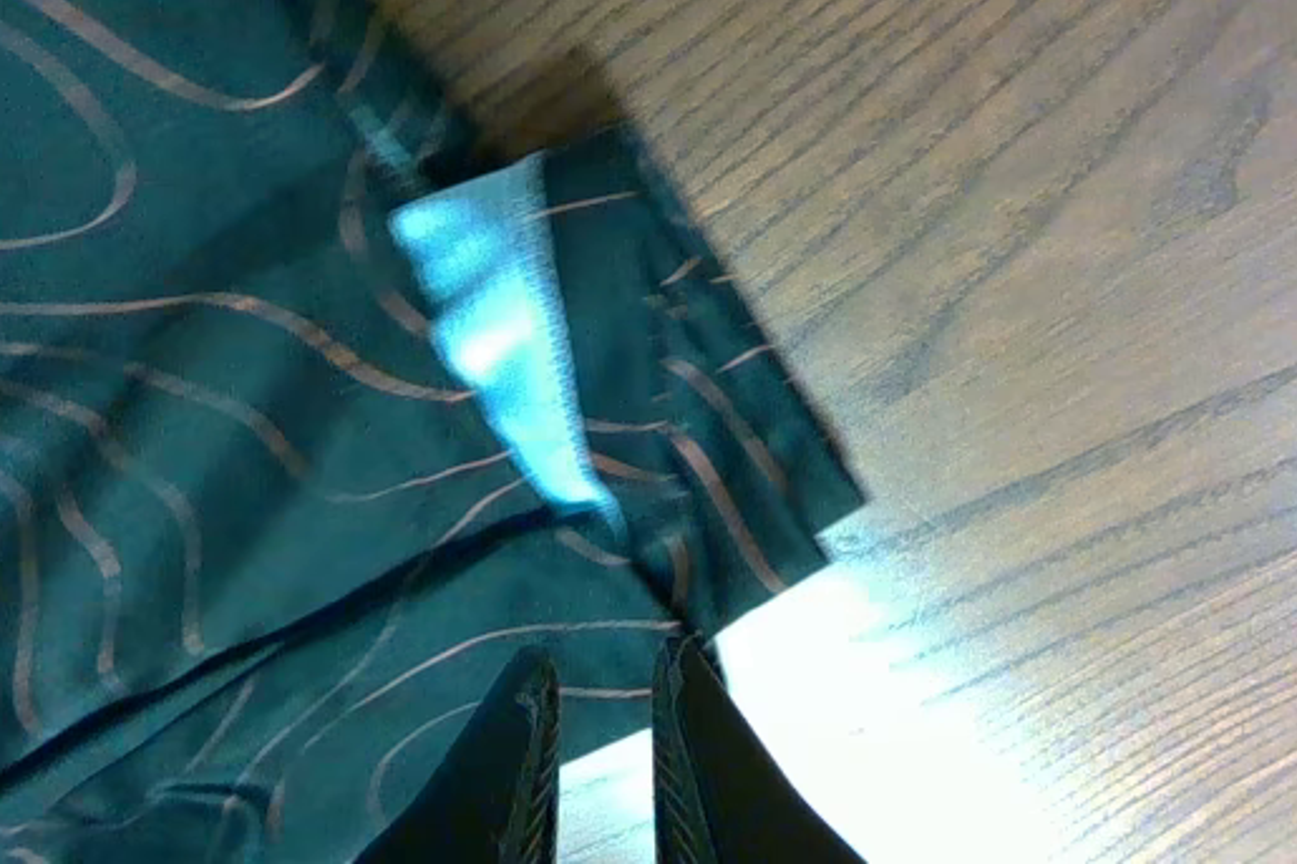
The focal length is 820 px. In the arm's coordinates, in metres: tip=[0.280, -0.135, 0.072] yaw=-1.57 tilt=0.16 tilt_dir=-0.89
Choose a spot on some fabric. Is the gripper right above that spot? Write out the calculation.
Fabric: pixel (190, 550)
Where the gripper would land: (552, 440)
Error right in the picture ~ -0.078 m
Error up in the picture ~ -0.022 m
Picture right, in the arm's axes = (cos(yaw), sin(yaw)) = (cos(-1.57), sin(-1.57)) = (0.001, -1.000)
Picture up, in the arm's axes = (-sin(yaw), cos(yaw)) = (1.000, 0.001)
Move = error right * picture right + error up * picture up = -0.078 * (0.001, -1.000) + (-0.022) * (1.000, 0.001) = (-0.022, 0.078) m
Target = tip + move = (0.280, -0.135) + (-0.022, 0.078) = (0.258, -0.057) m
Distance to move = sqrt((-0.022)**2 + 0.078**2) = 0.081 m
Lined up (within 0.02 m)? 0.081 >= 0.02, so no
